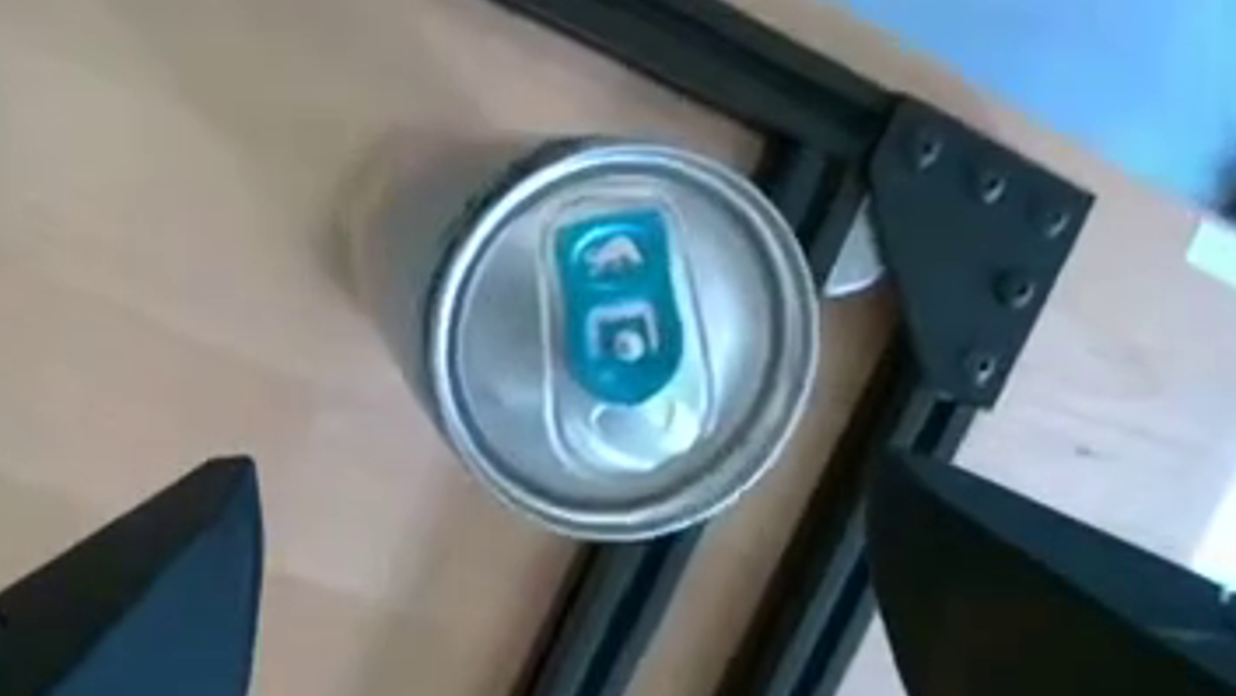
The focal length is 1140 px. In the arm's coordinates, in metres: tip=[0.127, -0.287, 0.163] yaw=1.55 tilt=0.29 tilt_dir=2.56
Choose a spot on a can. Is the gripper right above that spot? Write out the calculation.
Can: pixel (586, 267)
Going straight down, the gripper lands at: (493, 454)
Gap right in the picture ≈ 0.012 m
Gap up in the picture ≈ 0.023 m
Picture right, in the arm's axes = (cos(yaw), sin(yaw)) = (cos(1.55), sin(1.55)) = (0.021, 1.000)
Picture up, in the arm's axes = (-sin(yaw), cos(yaw)) = (-1.000, 0.021)
Move = gap right * picture right + gap up * picture up = 0.012 * (0.021, 1.000) + 0.023 * (-1.000, 0.021) = (-0.023, 0.012) m
Target = tip + move = (0.127, -0.287) + (-0.023, 0.012) = (0.104, -0.275) m
Length of the move = sqrt((-0.023)^2 + 0.012^2) = 0.026 m
Lined up (within 0.02 m)? 0.026 >= 0.02, so no
